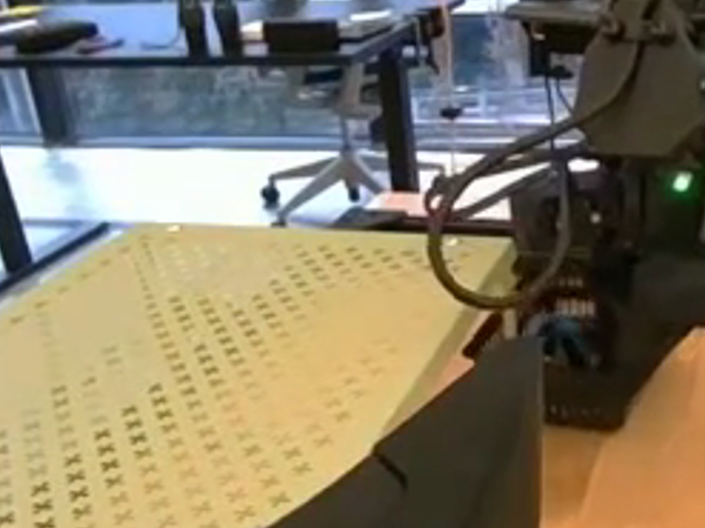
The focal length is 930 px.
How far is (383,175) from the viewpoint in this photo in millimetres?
3179

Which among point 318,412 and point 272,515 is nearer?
point 272,515

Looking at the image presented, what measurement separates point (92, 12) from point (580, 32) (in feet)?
5.999

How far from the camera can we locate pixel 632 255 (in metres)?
0.500

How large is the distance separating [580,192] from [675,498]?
0.598 feet

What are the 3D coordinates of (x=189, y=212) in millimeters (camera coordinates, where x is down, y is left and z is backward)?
(-186, 549, -3445)

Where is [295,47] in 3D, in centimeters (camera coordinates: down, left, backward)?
(-48.9, 12.0, -213.2)

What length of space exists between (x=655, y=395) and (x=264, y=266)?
277 mm

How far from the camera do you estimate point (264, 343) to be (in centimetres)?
42.0

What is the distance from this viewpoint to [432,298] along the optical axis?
0.435m

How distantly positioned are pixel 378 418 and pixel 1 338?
0.661 feet

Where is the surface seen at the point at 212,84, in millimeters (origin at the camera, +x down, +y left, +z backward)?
(-718, 533, -3841)

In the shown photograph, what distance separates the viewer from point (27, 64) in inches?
93.53

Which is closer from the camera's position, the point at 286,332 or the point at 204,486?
the point at 204,486

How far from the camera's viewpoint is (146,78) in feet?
12.996

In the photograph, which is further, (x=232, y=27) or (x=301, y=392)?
(x=232, y=27)

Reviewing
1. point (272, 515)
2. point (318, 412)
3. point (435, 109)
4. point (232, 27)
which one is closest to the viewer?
point (272, 515)

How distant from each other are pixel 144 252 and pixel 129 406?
0.528 feet

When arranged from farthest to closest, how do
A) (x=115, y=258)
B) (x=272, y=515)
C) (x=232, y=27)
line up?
(x=232, y=27), (x=115, y=258), (x=272, y=515)

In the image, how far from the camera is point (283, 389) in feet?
1.252

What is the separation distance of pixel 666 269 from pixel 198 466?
0.245m

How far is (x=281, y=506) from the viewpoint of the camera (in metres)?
0.314

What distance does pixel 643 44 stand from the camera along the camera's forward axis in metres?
0.415
